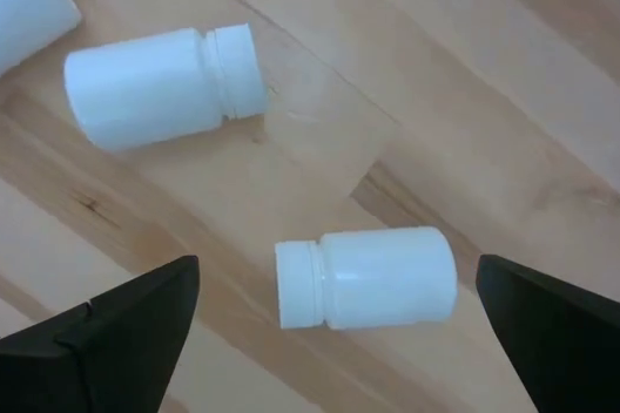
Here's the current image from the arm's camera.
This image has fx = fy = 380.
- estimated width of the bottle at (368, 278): 0.038 m
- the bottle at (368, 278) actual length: 0.068 m
